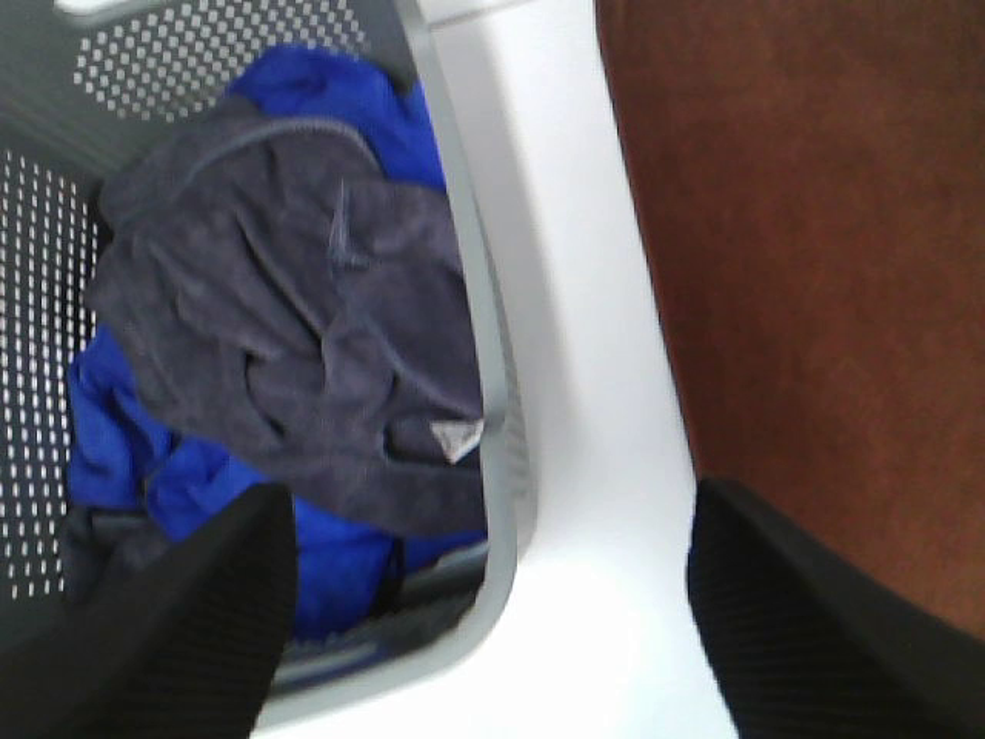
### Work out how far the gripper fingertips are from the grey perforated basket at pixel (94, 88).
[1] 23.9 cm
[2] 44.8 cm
[2]

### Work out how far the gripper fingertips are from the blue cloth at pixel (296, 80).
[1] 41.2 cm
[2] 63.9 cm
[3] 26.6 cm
[1]

